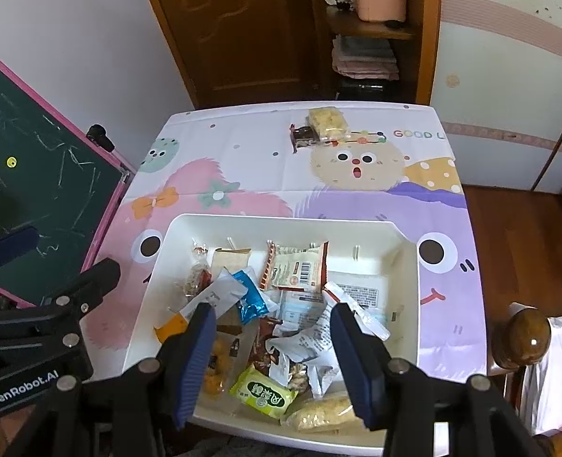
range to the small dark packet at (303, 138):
0.53 m
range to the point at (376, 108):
0.58 m
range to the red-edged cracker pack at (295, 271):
0.36 m
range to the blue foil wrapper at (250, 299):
0.35 m
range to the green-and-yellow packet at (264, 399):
0.28 m
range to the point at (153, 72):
1.31 m
